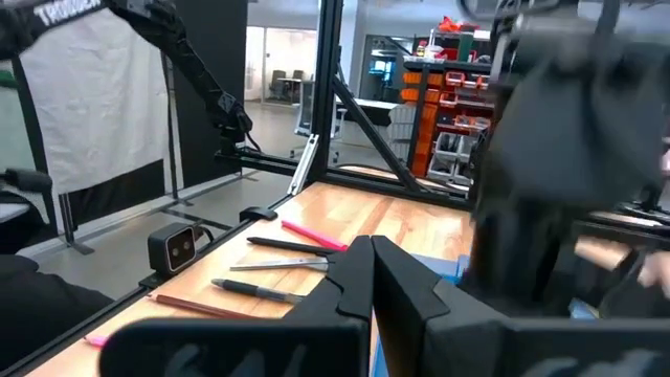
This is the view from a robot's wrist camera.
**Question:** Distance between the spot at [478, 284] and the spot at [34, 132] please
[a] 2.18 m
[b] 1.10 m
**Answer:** [a]

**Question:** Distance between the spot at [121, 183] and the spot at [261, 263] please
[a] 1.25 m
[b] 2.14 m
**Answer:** [b]

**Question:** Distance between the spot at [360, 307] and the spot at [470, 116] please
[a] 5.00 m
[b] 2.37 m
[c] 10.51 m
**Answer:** [b]

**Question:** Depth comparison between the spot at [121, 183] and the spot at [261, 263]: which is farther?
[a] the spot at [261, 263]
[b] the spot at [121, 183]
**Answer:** [b]

